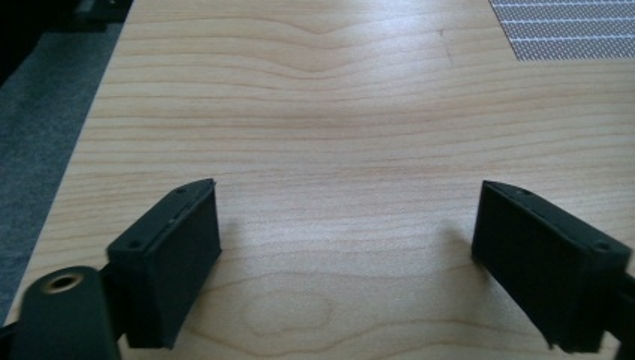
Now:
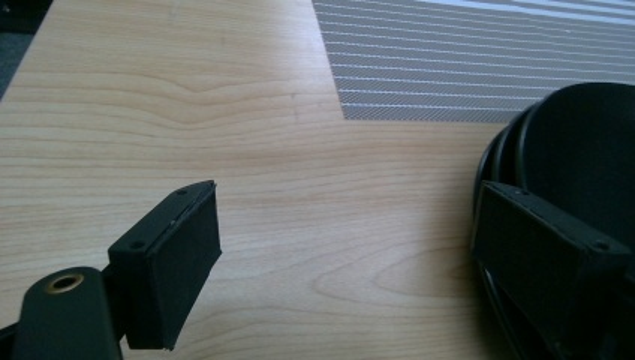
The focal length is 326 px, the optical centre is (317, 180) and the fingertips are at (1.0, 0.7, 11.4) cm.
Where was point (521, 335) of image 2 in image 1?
out of view
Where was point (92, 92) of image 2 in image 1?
[201, 40]
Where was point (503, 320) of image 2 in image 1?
out of view
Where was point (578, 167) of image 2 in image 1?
out of view
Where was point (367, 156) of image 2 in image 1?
[560, 109]
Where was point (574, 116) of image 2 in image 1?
out of view
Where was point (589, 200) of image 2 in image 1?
out of view
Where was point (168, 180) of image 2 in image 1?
[297, 142]
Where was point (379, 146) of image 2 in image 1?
[575, 94]
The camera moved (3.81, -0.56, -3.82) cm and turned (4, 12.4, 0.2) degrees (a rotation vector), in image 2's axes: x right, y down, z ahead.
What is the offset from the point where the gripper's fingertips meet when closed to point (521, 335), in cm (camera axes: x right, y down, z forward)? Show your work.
In image 1: out of view, so can't triangulate
Depth by eye ≈ 10.6 cm
Right of the camera = (x - centre x) × depth / focal length = (521 - 317) × 10.6 / 326 = 6.6 cm
Down from the camera = (y - centre y) × depth / focal length = (335 - 180) × 10.6 / 326 = 5.0 cm
From the fingertips = (right, down, depth) - fingertips = (6.6, 5.0, 10.6) - (1.0, 0.7, 11.4) = (5.6, 4.3, -0.8) cm
Would closing now pinch that exact spot? no
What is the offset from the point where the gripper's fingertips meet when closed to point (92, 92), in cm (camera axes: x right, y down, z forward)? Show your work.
In image 1: (201, 40)
Lens distortion: small
Without the rotation = (201, 40) rotated by (-4, -12.4, -0.2) degrees = (118, 53)
Parallax in y = 53 - 92 = -39 px
Pixels from centre = 53 - 180 = -127 px
Depth = (focal length × move down - pixels from centre × move ahead) / parallax = (326 × (-0.56) - (-127) × (-3.82)) / (-39) = (-182.56 - 485.14) / (-39) = -667.7 / (-39) = 17.1 cm
Right of the camera ≈ -12.0 cm
Down from the camera ≈ -4.7 cm
From the fingertips = (right, down, depth) - fingertips = (-12.0, -4.7, 17.1) - (1.0, 0.7, 11.4) = (-13.0, -5.4, 5.7) cm
Would closing now pinch that exact spot? no
